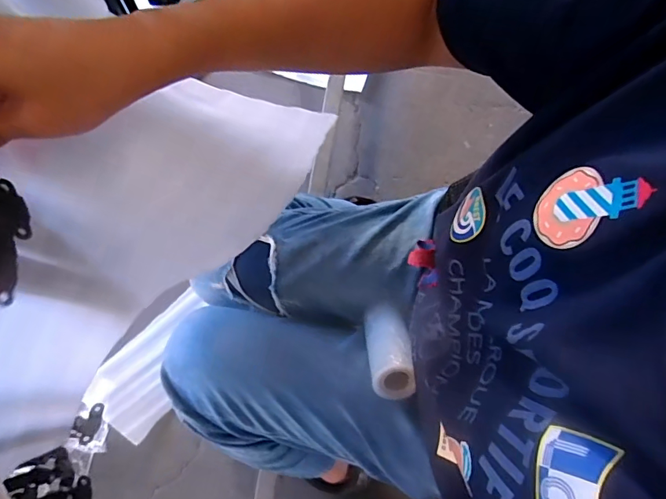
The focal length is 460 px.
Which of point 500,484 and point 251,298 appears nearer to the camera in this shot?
point 500,484

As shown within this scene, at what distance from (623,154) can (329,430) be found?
0.365m

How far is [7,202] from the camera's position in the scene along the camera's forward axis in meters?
0.236

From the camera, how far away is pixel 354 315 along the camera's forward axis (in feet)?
1.662

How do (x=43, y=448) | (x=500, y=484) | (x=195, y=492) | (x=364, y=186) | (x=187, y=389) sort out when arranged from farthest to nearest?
1. (x=364, y=186)
2. (x=195, y=492)
3. (x=187, y=389)
4. (x=43, y=448)
5. (x=500, y=484)

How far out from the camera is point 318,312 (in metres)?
0.497

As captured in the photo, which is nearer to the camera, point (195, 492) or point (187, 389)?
point (187, 389)

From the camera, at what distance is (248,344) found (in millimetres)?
447

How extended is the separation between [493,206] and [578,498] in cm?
16.7

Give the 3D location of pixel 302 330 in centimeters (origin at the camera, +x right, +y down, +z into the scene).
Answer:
(-3.2, 8.5, 47.9)

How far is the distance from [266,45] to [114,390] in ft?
2.401

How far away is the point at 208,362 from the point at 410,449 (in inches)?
8.71

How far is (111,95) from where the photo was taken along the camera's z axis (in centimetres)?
22.7

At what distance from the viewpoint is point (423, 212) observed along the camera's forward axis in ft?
1.685

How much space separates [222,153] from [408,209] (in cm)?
26.6

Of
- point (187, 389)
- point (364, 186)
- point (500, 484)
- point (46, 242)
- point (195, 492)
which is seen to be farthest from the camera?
point (364, 186)

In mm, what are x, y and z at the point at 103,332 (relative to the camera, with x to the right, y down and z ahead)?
(-173, 63, 344)

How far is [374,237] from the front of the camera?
48.5 cm

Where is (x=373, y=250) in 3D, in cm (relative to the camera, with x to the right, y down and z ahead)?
(4.3, 0.1, 48.6)

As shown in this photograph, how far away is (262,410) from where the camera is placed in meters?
0.451

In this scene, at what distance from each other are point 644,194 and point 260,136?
0.888 ft

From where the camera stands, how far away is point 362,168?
3.090ft

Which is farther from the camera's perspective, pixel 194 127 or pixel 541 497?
pixel 194 127
